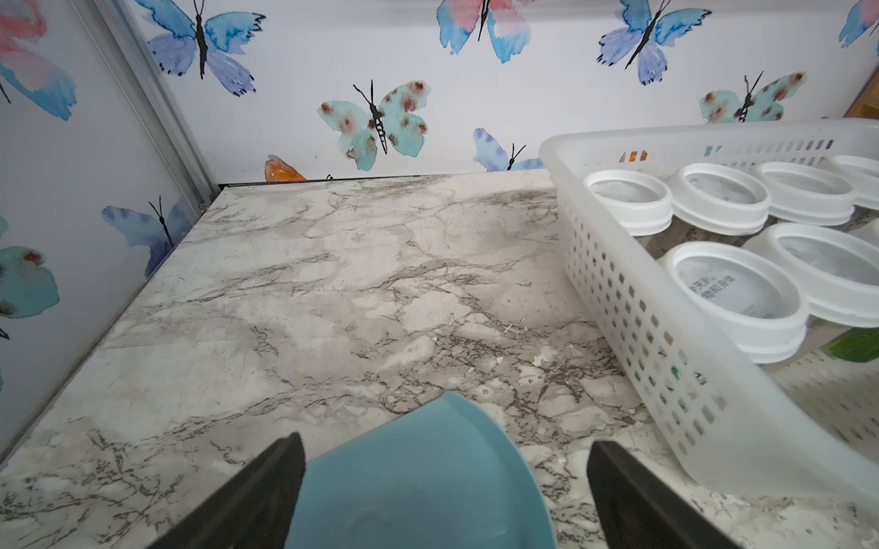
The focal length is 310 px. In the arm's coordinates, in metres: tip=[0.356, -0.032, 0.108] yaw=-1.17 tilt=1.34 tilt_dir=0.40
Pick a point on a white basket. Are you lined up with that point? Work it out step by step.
White basket: at (715, 422)
Going straight down, the gripper lands at: (445, 538)
Offset right in the image ≈ 0.115 m
Offset up in the image ≈ 0.023 m
Image right, in the arm's axes = (cos(yaw), sin(yaw)) = (cos(-1.17), sin(-1.17)) = (0.390, -0.921)
Image up, in the arm's axes = (-sin(yaw), cos(yaw)) = (0.921, 0.390)
Move = offset right · image right + offset up · image up = 0.115 · (0.390, -0.921) + 0.023 · (0.921, 0.390) = (0.066, -0.097) m
Target = tip + move = (0.356, -0.032) + (0.066, -0.097) = (0.422, -0.129) m
Length of the move = √(0.066² + (-0.097)²) = 0.117 m
Lined up (within 0.02 m)? 0.117 ≥ 0.02, so no
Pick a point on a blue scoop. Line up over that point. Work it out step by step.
Blue scoop: at (428, 483)
Going straight down, the gripper lands at: (445, 538)
Offset right in the image ≈ -0.009 m
Offset up in the image ≈ 0.023 m
Image right, in the arm's axes = (cos(yaw), sin(yaw)) = (cos(-1.17), sin(-1.17)) = (0.390, -0.921)
Image up, in the arm's axes = (-sin(yaw), cos(yaw)) = (0.921, 0.390)
Move = offset right · image right + offset up · image up = -0.009 · (0.390, -0.921) + 0.023 · (0.921, 0.390) = (0.018, 0.017) m
Target = tip + move = (0.356, -0.032) + (0.018, 0.017) = (0.374, -0.015) m
Length of the move = √(0.018² + 0.017²) = 0.025 m
Lined up before the move (within 0.02 m)? 0.025 ≥ 0.02, so no
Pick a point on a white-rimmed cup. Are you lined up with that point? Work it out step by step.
White-rimmed cup: at (752, 298)
Going straight down, the gripper lands at: (445, 538)
Offset right in the image ≈ 0.155 m
Offset up in the image ≈ 0.071 m
Image right, in the arm's axes = (cos(yaw), sin(yaw)) = (cos(-1.17), sin(-1.17)) = (0.390, -0.921)
Image up, in the arm's axes = (-sin(yaw), cos(yaw)) = (0.921, 0.390)
Move = offset right · image right + offset up · image up = 0.155 · (0.390, -0.921) + 0.071 · (0.921, 0.390) = (0.126, -0.115) m
Target = tip + move = (0.356, -0.032) + (0.126, -0.115) = (0.482, -0.147) m
Length of the move = √(0.126² + (-0.115)²) = 0.171 m
Lined up (within 0.02 m)? 0.171 ≥ 0.02, so no
